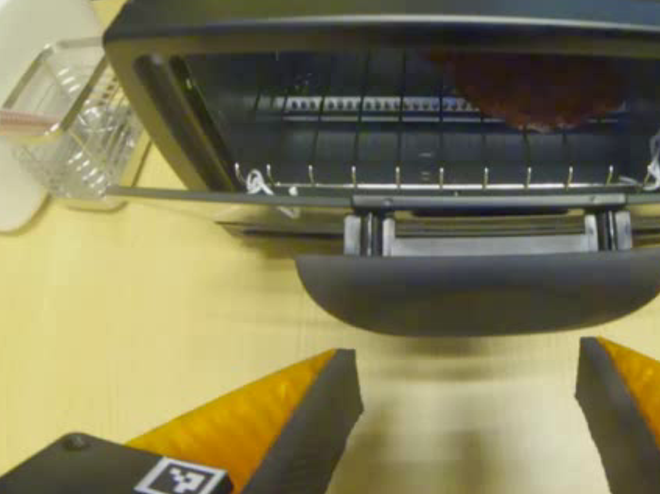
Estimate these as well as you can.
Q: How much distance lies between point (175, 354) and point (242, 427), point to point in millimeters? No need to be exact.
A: 193 millimeters.
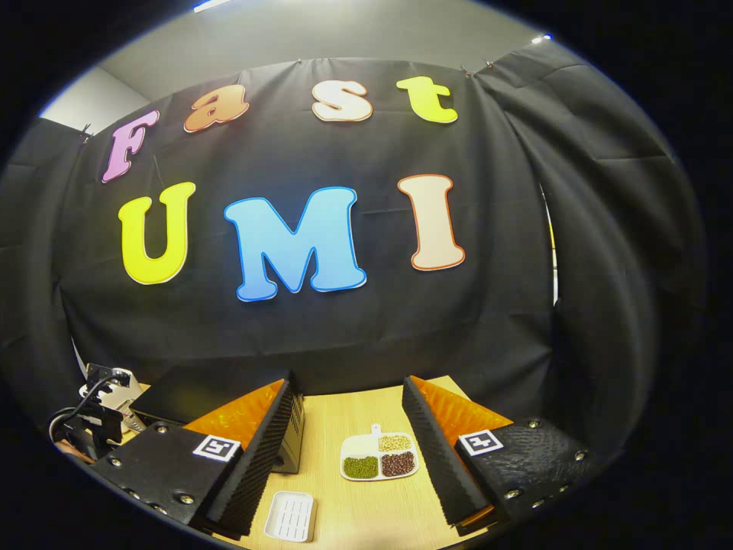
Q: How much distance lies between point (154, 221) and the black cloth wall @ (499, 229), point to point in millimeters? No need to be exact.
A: 1017 millimeters.
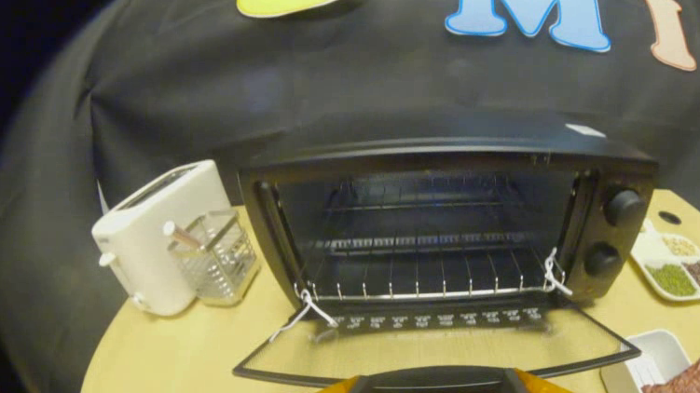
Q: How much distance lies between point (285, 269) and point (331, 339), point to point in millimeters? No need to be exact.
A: 93 millimeters.
